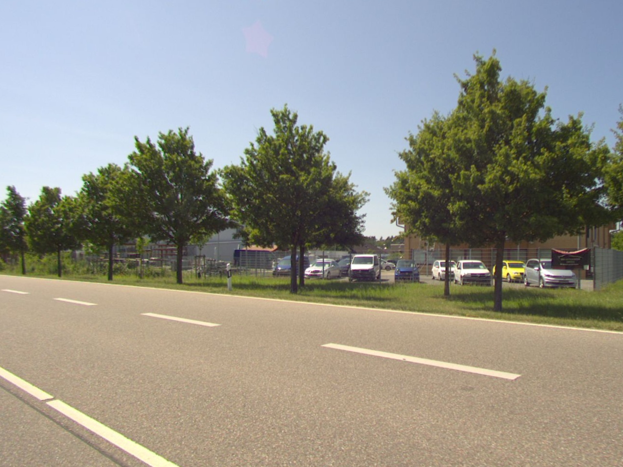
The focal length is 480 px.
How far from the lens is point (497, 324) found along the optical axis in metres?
8.78

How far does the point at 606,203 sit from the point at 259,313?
36.6ft

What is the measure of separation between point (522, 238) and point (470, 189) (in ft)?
12.8

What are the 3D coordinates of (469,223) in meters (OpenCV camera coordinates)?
(4.47, -0.28, 13.34)

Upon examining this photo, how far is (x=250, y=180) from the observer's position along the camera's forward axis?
2093 cm

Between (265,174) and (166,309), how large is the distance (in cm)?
1093

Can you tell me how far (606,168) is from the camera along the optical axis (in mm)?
12687

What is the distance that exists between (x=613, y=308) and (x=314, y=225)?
12.0 meters

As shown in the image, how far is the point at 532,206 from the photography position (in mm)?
12878

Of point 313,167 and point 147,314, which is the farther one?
point 313,167

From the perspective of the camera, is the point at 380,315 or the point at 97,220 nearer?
the point at 380,315

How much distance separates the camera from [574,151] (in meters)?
12.9

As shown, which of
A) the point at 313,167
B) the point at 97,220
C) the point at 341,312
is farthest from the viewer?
the point at 97,220

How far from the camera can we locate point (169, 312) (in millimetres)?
11915

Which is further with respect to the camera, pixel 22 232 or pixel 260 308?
pixel 22 232

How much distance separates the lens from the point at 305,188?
66.6 feet

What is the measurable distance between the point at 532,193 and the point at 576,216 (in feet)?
4.63

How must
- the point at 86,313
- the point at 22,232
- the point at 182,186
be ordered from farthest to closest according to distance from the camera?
the point at 22,232 → the point at 182,186 → the point at 86,313

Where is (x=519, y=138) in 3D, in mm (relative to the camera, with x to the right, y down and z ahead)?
(5658, -2529, 12767)

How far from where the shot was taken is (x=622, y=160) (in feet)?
41.2

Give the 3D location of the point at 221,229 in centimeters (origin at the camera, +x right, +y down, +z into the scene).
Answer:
(-540, -23, 3010)

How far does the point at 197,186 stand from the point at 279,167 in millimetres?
7543

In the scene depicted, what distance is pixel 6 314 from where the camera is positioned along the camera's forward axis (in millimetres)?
12551
